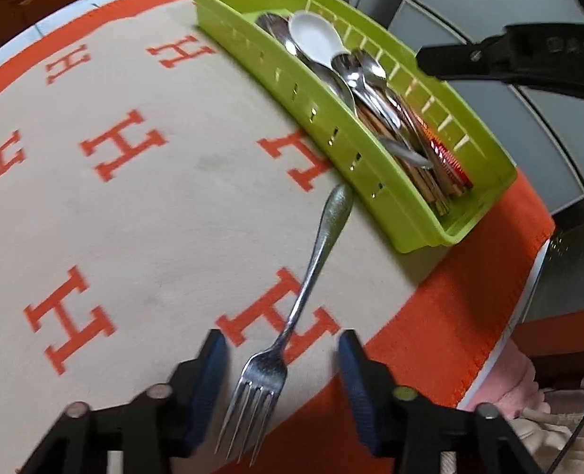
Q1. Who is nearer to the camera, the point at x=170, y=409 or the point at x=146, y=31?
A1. Should be the point at x=170, y=409.

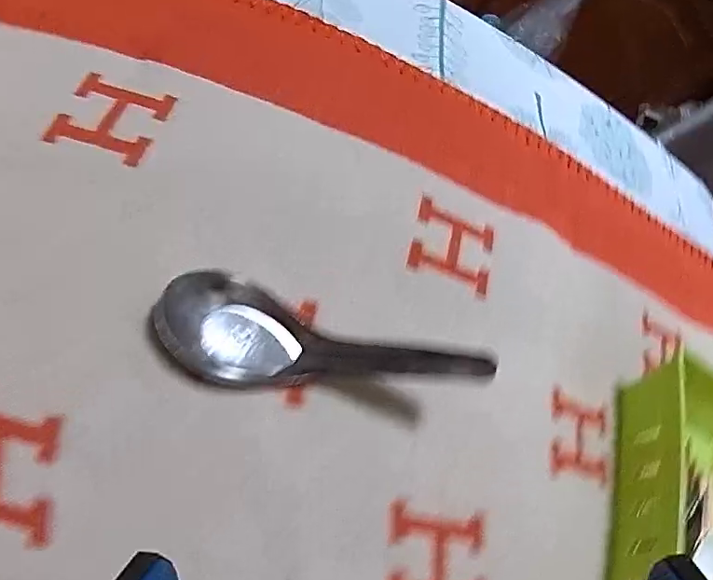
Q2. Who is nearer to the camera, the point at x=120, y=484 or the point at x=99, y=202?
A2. Should be the point at x=120, y=484.

